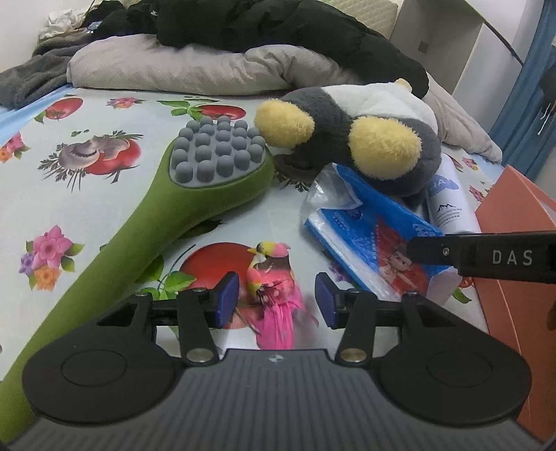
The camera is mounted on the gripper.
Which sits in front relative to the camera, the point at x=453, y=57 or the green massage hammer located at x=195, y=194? I'd say the green massage hammer located at x=195, y=194.
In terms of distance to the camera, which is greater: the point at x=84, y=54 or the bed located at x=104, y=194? The farther one is the point at x=84, y=54.
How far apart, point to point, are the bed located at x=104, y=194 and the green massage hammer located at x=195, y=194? roughly 9.5 cm
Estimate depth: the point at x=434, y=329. The depth is 6.3 cm.
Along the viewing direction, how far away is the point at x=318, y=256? 20.7 cm from the camera.
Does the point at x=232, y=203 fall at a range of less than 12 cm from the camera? No.
